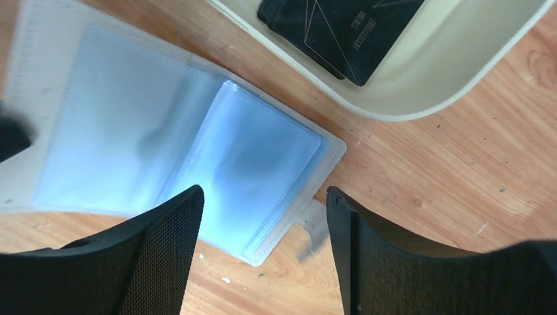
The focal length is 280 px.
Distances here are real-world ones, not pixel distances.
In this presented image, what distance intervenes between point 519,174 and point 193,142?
196 millimetres

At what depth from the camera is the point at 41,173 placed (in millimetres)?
129

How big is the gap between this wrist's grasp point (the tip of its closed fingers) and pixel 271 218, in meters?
0.037

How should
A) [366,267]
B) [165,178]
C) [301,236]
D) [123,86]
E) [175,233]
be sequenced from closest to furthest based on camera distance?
[366,267]
[175,233]
[123,86]
[165,178]
[301,236]

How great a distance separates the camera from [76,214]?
184 millimetres

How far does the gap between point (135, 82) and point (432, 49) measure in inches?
5.62

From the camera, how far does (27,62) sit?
0.102m

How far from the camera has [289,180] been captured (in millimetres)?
169

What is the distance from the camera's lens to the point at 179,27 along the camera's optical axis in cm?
14.3

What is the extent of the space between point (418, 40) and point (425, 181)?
8.4 cm

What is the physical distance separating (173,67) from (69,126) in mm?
53

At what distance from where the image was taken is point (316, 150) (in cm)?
16.6

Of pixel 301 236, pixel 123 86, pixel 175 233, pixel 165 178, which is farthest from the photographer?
pixel 301 236

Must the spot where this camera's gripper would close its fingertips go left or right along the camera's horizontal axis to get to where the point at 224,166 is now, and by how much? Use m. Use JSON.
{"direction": "left", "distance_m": 0.023}

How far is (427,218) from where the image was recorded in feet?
0.600

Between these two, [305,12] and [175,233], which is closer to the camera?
[175,233]

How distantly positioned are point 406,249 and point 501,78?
13.8 centimetres

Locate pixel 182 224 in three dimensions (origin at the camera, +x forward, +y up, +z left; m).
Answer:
(0.114, -0.028, 0.038)

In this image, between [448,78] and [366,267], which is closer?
[366,267]

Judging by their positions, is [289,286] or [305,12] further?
[289,286]

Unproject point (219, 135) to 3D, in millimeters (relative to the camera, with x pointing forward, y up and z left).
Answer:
(153, 11, 30)

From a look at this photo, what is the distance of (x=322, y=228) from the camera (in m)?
0.186

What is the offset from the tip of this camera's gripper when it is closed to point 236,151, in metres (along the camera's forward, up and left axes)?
(0.009, 0.022, 0.016)

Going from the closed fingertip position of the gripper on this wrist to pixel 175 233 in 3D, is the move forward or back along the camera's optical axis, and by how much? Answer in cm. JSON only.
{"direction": "back", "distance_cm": 4.3}

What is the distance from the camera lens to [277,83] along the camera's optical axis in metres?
0.153

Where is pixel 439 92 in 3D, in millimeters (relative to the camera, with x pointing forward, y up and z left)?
(117, 26, -69)

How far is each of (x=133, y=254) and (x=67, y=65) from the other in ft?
0.276
